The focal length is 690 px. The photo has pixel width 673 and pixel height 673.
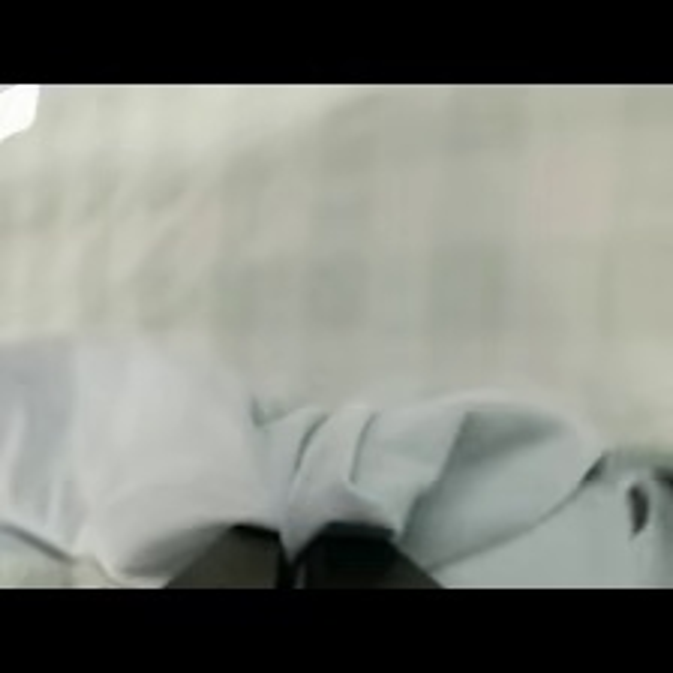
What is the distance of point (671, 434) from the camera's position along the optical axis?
0.829ft

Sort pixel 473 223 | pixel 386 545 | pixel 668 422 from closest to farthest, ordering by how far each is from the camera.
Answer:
pixel 386 545
pixel 668 422
pixel 473 223

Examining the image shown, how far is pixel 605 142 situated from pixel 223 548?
0.229 m

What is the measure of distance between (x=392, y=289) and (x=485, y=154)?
0.073 meters

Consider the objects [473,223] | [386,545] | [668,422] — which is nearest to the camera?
[386,545]

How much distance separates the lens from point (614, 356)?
10.60 inches

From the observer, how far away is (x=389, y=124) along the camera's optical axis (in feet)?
1.120

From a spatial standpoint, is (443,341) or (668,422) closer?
(668,422)

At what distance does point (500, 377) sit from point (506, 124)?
11.1 centimetres

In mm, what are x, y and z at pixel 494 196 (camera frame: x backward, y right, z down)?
(-304, 89, -79)

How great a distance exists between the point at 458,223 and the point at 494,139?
1.53 inches

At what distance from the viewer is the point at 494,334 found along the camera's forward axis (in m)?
0.298

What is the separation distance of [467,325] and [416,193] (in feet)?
0.236

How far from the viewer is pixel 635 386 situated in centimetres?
26.2

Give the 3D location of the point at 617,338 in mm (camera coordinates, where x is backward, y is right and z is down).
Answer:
(-268, 126, -14)

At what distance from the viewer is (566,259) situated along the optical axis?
0.283 meters

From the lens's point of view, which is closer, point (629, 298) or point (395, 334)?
point (629, 298)

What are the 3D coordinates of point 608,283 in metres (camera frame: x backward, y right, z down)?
(-0.272, 0.125, -0.036)

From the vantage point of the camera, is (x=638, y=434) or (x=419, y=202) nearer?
(x=638, y=434)

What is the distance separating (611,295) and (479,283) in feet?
0.182

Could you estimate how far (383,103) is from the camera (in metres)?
0.344

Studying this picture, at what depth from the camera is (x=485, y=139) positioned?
0.308 m

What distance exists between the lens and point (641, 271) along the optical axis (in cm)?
26.4
